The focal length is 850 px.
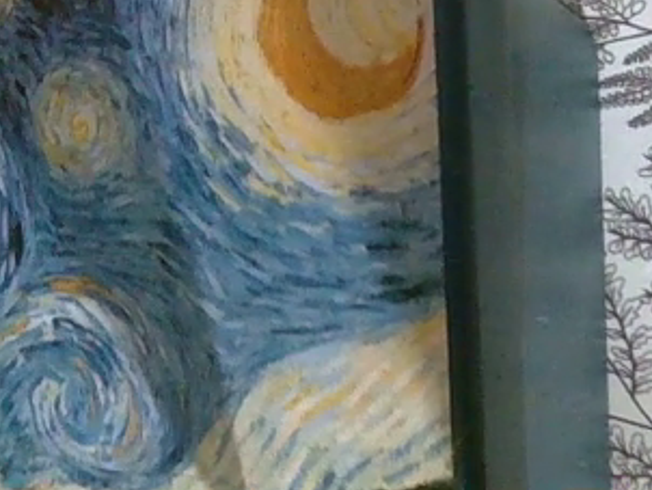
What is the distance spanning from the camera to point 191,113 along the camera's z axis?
0.096m

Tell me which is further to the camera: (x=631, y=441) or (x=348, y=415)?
(x=631, y=441)

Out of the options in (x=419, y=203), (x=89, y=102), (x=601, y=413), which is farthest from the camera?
(x=601, y=413)

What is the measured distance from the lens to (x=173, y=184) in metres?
0.098

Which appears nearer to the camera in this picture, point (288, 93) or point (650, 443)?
point (288, 93)

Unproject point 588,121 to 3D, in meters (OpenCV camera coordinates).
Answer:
(0.043, -0.020, 0.134)

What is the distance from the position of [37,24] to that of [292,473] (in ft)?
0.205

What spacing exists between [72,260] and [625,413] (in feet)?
0.323

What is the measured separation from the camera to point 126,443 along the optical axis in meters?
0.106

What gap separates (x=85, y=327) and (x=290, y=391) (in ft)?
0.099

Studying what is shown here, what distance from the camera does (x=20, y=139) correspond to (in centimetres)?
11.0

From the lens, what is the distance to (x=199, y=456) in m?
0.100

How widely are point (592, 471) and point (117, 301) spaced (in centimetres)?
7.9

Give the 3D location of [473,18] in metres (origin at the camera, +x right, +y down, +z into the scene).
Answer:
(0.015, -0.022, 0.082)

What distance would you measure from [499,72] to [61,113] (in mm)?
54

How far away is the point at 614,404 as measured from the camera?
149 mm

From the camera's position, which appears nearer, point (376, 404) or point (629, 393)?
point (376, 404)

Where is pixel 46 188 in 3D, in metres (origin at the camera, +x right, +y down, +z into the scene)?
(-0.035, -0.007, 0.108)

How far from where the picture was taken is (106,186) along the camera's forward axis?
103mm

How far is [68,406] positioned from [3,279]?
0.019 meters

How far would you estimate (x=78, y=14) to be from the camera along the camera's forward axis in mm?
103

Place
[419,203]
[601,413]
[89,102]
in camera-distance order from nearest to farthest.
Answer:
[419,203]
[89,102]
[601,413]

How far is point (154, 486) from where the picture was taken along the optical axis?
104 millimetres
